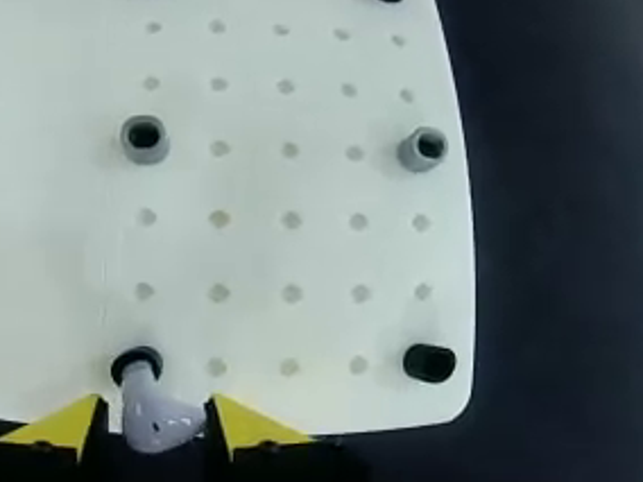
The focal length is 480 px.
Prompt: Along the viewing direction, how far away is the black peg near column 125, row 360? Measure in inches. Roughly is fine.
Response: 4 in

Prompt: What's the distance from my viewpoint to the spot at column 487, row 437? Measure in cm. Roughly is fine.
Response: 15 cm

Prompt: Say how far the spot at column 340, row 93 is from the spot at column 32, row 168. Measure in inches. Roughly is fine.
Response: 4 in

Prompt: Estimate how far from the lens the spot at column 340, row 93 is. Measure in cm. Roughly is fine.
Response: 14 cm

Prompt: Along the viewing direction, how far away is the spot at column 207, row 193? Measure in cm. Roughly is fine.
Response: 13 cm

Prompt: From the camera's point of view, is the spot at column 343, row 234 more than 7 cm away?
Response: Yes

